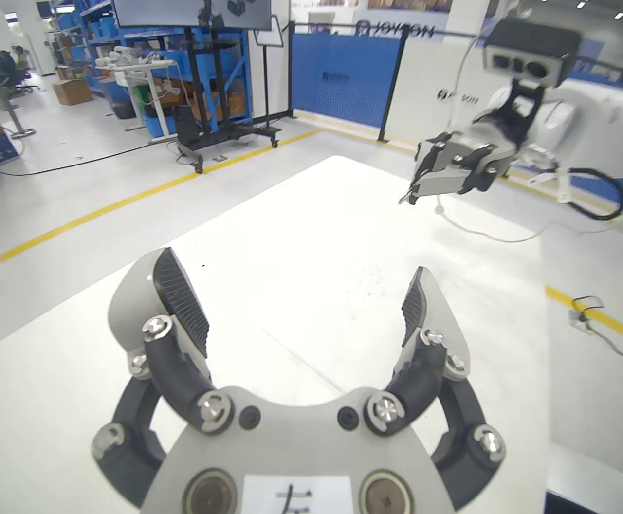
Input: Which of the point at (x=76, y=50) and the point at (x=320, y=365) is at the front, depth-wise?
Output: point at (x=320, y=365)
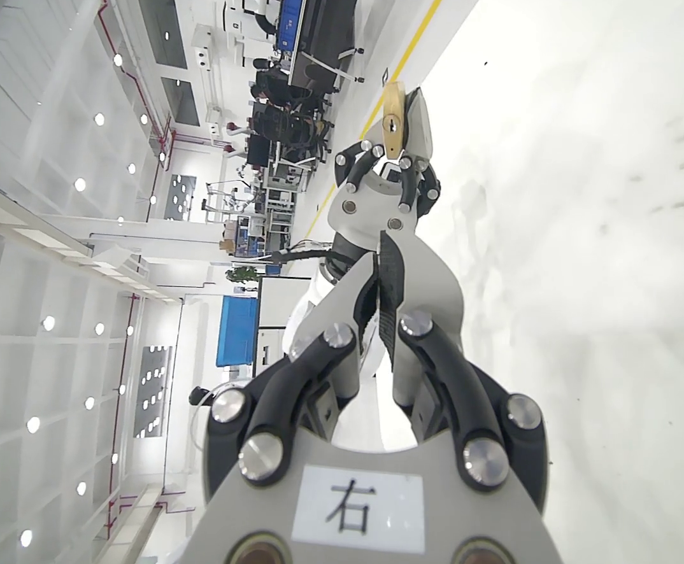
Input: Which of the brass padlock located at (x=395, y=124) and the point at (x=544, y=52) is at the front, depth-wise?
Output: brass padlock located at (x=395, y=124)
